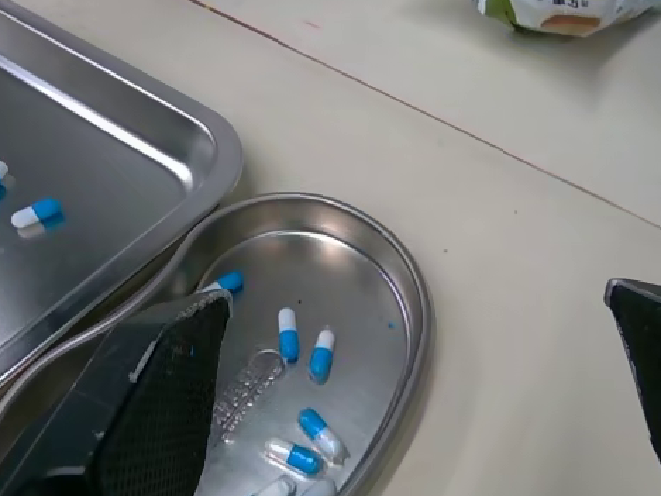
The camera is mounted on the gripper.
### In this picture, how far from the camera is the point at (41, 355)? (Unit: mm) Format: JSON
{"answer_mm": 198}

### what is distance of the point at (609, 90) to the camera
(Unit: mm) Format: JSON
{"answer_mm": 344}

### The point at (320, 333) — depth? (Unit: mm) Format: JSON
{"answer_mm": 225}

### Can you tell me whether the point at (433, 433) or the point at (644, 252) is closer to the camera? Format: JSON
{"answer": "point at (433, 433)"}

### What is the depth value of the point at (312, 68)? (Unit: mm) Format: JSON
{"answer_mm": 342}

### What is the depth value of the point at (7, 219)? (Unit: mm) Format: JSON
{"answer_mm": 262}

